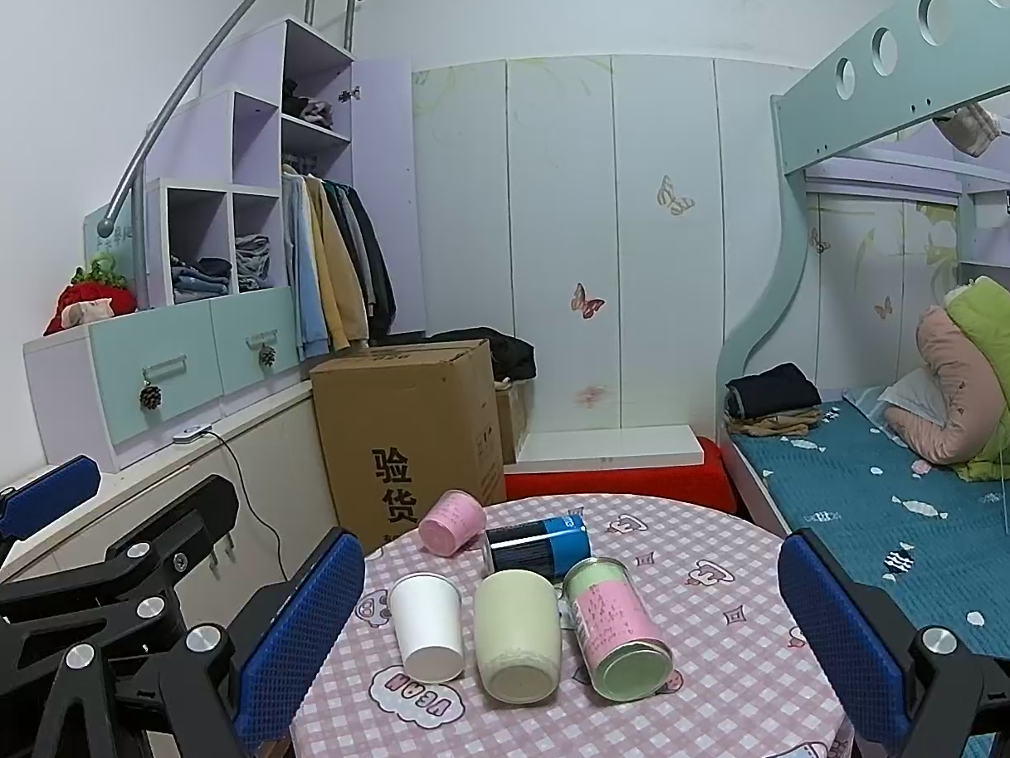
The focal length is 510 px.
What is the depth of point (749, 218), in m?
1.793
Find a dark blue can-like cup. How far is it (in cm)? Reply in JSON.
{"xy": [536, 547], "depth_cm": 52.9}
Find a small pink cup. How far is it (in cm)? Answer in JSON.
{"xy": [449, 522], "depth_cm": 60.4}
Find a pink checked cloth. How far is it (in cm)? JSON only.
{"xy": [569, 745], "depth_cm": 32.3}
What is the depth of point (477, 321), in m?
1.941
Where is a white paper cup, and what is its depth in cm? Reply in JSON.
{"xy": [426, 628], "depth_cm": 39.7}
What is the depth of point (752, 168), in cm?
174.5
